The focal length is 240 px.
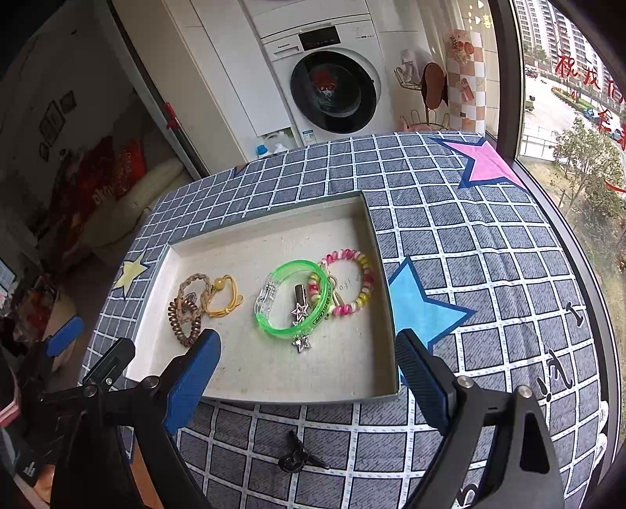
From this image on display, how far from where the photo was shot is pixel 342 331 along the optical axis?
20.0 centimetres

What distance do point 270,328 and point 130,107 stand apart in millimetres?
2083

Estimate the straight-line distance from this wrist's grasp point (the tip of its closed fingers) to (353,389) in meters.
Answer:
0.080

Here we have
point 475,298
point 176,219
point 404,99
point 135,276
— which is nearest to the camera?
point 475,298

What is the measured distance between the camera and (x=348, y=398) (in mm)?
166

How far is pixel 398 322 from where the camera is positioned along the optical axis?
7.58 inches

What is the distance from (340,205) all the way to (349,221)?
2.2cm

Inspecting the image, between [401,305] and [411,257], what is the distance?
0.176ft

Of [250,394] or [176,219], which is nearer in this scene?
[250,394]

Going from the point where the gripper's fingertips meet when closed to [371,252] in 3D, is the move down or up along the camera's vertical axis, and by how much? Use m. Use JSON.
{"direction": "up", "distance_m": 0.051}

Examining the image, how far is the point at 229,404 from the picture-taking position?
0.628 ft

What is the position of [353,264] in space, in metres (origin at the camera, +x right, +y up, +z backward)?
(0.047, 0.003, -0.237)

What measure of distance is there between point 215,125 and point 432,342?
1.241 meters

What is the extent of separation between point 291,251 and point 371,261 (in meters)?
0.095

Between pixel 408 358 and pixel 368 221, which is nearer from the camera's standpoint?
pixel 408 358

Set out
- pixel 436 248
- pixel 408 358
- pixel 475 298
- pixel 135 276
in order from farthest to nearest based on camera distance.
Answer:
1. pixel 135 276
2. pixel 436 248
3. pixel 475 298
4. pixel 408 358

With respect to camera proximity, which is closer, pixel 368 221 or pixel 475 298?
pixel 475 298

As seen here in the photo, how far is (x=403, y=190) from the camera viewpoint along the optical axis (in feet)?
0.938

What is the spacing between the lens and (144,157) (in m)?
1.267

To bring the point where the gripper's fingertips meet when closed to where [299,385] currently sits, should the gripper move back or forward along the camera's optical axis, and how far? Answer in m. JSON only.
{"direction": "forward", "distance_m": 0.054}

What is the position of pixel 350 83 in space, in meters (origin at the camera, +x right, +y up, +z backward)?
(0.212, 0.879, -0.890)

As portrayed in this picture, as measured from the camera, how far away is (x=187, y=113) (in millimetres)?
894

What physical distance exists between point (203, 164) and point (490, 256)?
1279 mm

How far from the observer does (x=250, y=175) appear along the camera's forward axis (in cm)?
43.7

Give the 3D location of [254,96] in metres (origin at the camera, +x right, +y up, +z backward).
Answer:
(-0.306, 0.998, -1.126)

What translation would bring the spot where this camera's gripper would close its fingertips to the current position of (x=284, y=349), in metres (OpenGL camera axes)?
(-0.021, -0.037, -0.077)

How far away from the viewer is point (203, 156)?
3.546 feet
